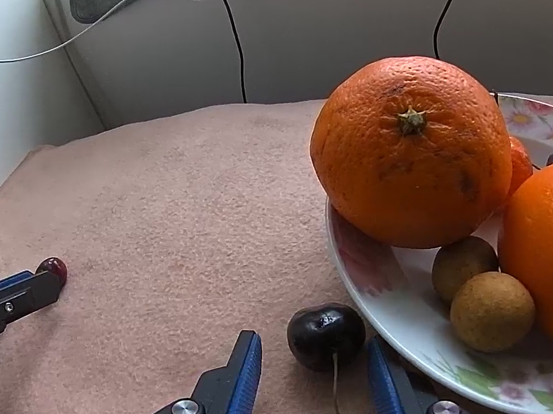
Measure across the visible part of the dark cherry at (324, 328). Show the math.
Real size ≈ 2.1 cm
Opposite edges: (319, 306), (333, 363)
Size in the image = sqrt((333 - 319)^2 + (363 - 306)^2) = 59 px
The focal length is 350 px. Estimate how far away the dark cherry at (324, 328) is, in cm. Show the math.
Distance from the camera = focal length * real size / size in the image = 350 * 2.1 / 59 = 12.5 cm
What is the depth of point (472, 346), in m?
0.098
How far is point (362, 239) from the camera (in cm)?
13.4
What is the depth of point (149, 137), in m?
0.271
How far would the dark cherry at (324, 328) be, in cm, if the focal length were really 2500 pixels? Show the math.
Distance from the camera = focal length * real size / size in the image = 2500 * 2.1 / 59 = 89.0 cm
